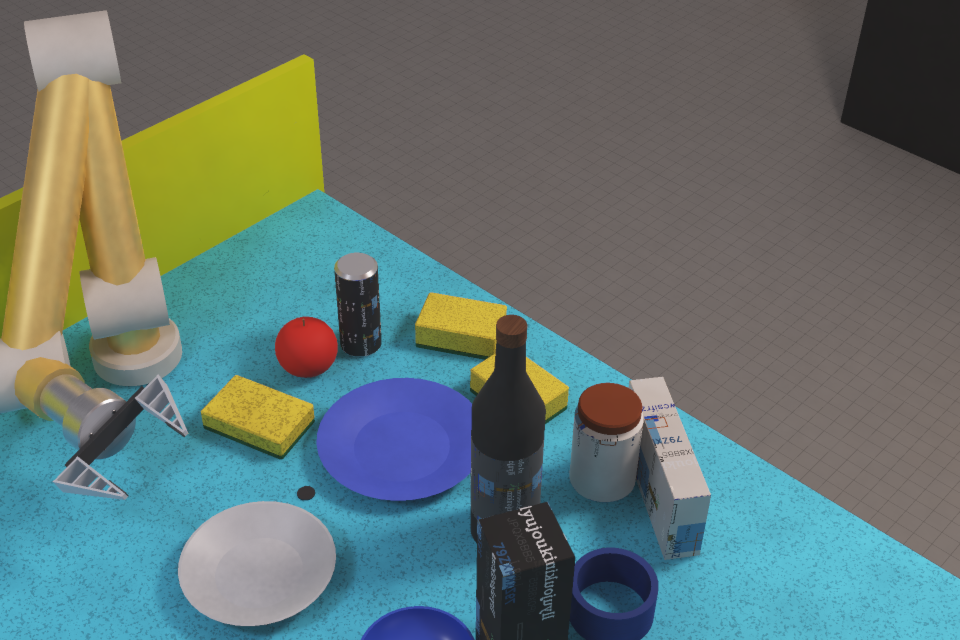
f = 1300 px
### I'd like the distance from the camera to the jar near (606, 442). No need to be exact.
1.4 m

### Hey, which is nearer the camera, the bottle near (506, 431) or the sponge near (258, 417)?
The bottle

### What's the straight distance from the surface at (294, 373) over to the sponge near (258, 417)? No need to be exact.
0.1 m

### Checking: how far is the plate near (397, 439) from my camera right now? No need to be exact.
1.5 m

